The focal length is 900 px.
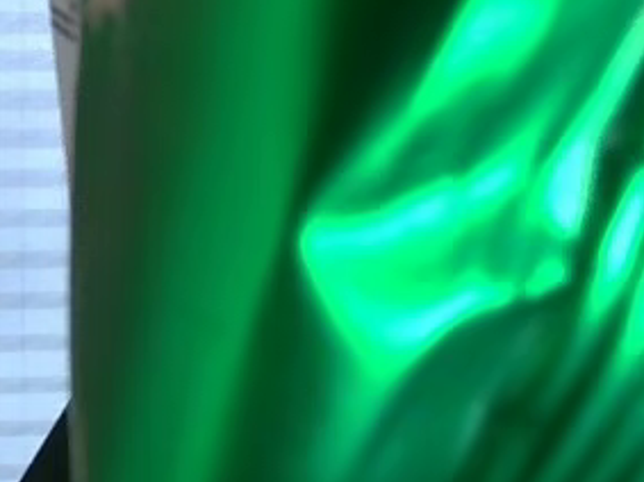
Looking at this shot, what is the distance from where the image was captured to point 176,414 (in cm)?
5.1

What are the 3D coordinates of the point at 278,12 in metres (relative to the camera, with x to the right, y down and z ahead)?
(-0.002, -0.012, 0.048)

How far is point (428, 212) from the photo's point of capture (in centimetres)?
5.0

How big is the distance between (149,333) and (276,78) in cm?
1.6

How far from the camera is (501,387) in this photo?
0.052 meters

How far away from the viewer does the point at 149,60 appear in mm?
51

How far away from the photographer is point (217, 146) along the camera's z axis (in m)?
0.050

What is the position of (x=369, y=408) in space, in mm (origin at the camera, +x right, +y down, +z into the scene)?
(3, 9, 51)

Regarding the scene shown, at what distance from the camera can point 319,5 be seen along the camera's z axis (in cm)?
4.8

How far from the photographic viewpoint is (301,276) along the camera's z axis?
1.97 inches

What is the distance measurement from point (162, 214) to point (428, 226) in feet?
0.048

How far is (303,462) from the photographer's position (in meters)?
0.051

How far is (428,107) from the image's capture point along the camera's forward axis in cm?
4.8

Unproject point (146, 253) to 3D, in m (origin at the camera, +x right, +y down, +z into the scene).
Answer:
(-0.010, 0.001, 0.051)
